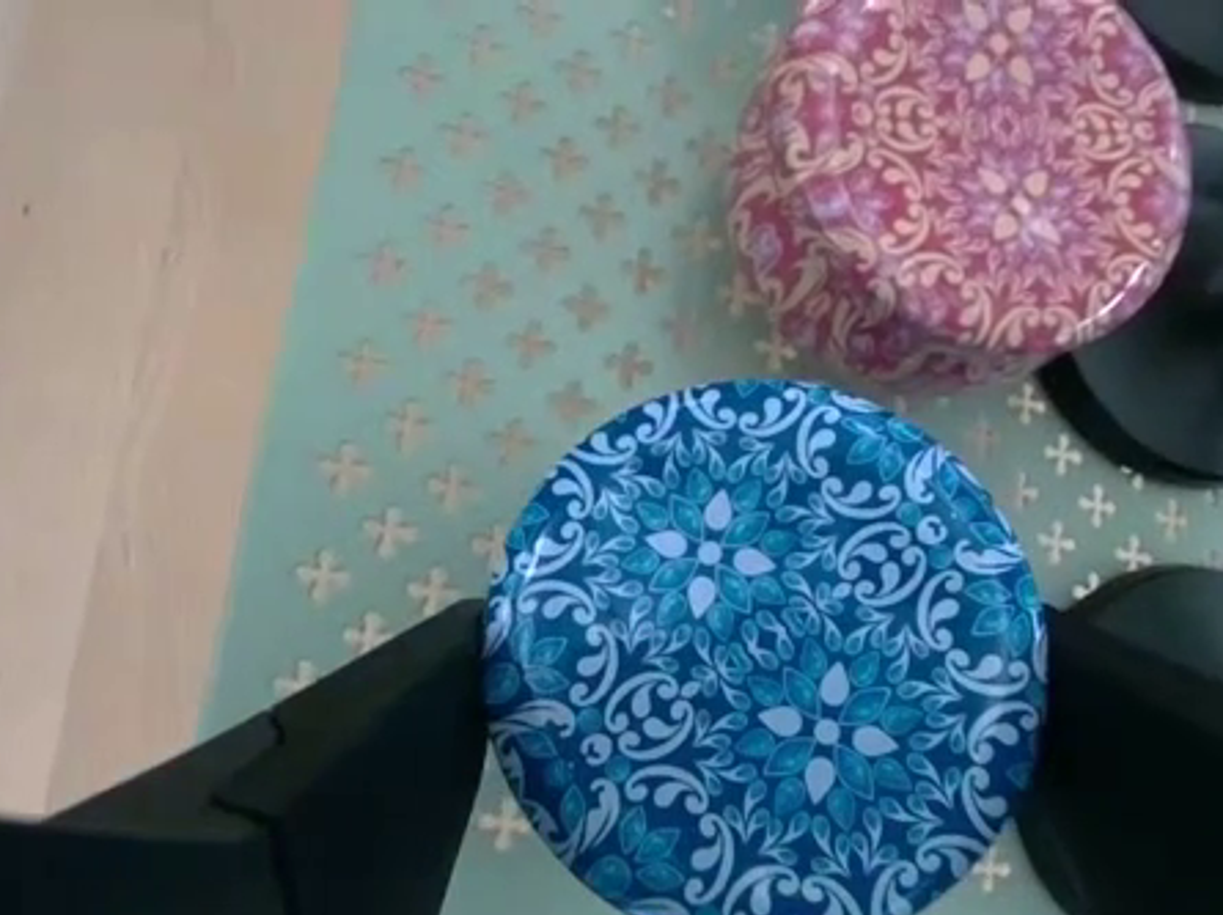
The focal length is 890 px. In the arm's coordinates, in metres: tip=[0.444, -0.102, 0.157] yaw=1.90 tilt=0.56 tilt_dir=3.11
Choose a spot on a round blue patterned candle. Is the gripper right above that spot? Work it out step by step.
Round blue patterned candle: pixel (762, 674)
Spot straight below the gripper: (763, 640)
Error right in the image ~ -0.004 m
Error up in the image ~ -0.004 m
Image right, in the arm's axes = (cos(yaw), sin(yaw)) = (cos(1.90), sin(1.90)) = (-0.323, 0.946)
Image up, in the arm's axes = (-sin(yaw), cos(yaw)) = (-0.946, -0.323)
Move = error right * image right + error up * image up = -0.004 * (-0.323, 0.946) + (-0.004) * (-0.946, -0.323) = (0.005, -0.002) m
Target = tip + move = (0.444, -0.102) + (0.005, -0.002) = (0.449, -0.104) m
Length of the move = sqrt(0.005**2 + (-0.002)**2) = 0.005 m
Lined up (within 0.02 m)? 0.005 < 0.02, so yes
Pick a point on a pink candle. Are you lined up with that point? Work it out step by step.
Pink candle: pixel (957, 179)
Spot straight below the gripper: (763, 640)
Error right in the image ~ 0.024 m
Error up in the image ~ 0.058 m
Image right, in the arm's axes = (cos(yaw), sin(yaw)) = (cos(1.90), sin(1.90)) = (-0.323, 0.946)
Image up, in the arm's axes = (-sin(yaw), cos(yaw)) = (-0.946, -0.323)
Move = error right * image right + error up * image up = 0.024 * (-0.323, 0.946) + 0.058 * (-0.946, -0.323) = (-0.063, 0.004) m
Target = tip + move = (0.444, -0.102) + (-0.063, 0.004) = (0.381, -0.098) m
Length of the move = sqrt((-0.063)**2 + 0.004**2) = 0.063 m
Lined up (within 0.02 m)? 0.063 >= 0.02, so no
